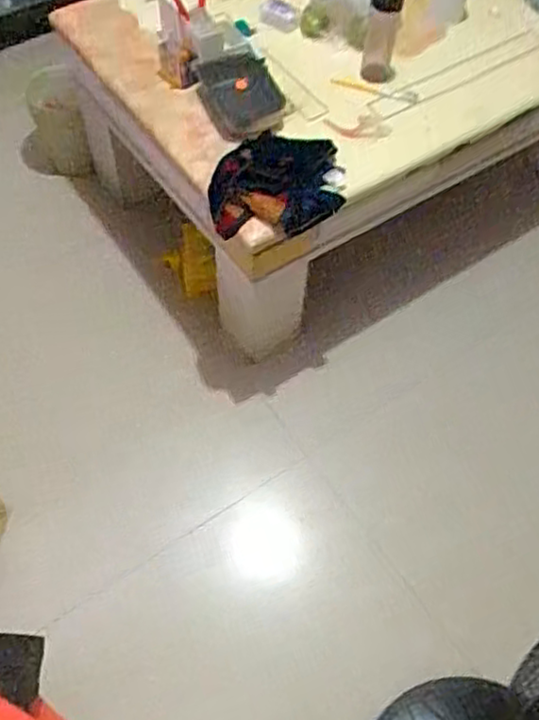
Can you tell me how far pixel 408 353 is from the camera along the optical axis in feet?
5.15

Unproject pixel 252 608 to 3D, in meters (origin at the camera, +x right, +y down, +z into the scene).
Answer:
(-0.036, 0.532, 1.426)

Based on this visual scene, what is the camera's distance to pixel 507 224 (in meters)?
1.71

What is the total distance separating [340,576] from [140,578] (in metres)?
0.43

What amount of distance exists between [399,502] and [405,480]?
0.05 metres

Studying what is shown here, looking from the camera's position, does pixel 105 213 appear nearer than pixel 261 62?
No

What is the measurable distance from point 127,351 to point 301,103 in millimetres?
715

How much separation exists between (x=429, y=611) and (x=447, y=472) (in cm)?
30.4

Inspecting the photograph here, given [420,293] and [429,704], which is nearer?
[429,704]

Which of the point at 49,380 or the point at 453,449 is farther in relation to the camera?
the point at 49,380

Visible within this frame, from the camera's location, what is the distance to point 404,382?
5.054ft

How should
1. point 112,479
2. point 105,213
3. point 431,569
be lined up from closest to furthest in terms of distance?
point 431,569 → point 112,479 → point 105,213

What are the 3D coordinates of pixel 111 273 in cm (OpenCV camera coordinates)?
(-40.1, -22.0, 173.5)

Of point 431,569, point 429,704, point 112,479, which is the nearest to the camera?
point 429,704

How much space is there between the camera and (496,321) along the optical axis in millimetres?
1690

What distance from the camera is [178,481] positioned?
1532mm

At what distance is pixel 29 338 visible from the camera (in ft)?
5.71

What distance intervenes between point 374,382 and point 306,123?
23.25 inches

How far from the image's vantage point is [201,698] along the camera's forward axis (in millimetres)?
1358

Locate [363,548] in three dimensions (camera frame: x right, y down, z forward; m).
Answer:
(0.204, 0.407, 1.436)

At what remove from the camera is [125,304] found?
5.629ft

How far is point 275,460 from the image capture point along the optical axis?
1.52 meters

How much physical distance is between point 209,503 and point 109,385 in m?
0.39
